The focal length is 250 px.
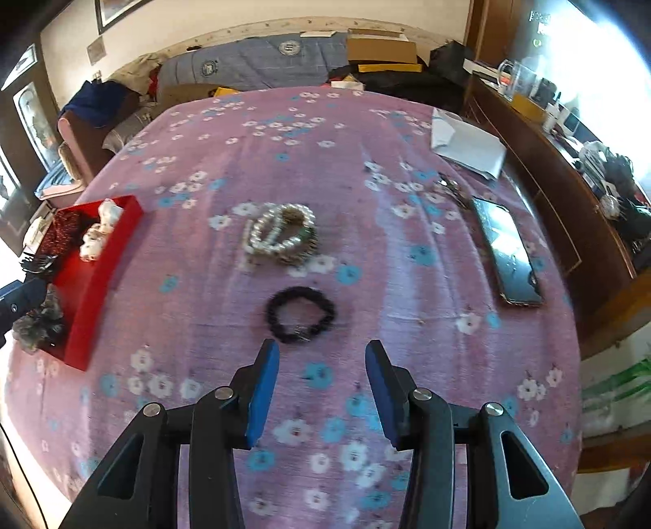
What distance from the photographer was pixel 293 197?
0.28 meters

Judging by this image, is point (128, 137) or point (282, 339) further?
point (128, 137)

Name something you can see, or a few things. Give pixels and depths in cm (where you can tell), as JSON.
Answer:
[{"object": "black beaded bracelet", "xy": [300, 313]}, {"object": "phone", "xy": [507, 250], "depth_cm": 24.3}]

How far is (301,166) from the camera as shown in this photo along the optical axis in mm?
317

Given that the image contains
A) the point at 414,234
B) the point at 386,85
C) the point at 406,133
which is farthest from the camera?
the point at 386,85

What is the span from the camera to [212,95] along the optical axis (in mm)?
1123

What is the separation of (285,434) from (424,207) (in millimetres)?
284

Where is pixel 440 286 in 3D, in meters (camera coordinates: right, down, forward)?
(0.117, 0.006, 0.226)

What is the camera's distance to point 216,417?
0.204 ft

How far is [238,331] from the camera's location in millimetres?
204

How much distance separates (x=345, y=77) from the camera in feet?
3.01

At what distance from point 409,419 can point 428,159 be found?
386mm

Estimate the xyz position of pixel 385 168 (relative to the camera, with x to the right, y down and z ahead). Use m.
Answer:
(0.090, -0.158, 0.317)

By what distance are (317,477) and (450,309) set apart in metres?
0.19

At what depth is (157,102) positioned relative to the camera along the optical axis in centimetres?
117.2

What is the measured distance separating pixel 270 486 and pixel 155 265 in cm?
24.7

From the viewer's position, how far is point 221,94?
3.627 feet

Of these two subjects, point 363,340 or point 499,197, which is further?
point 499,197
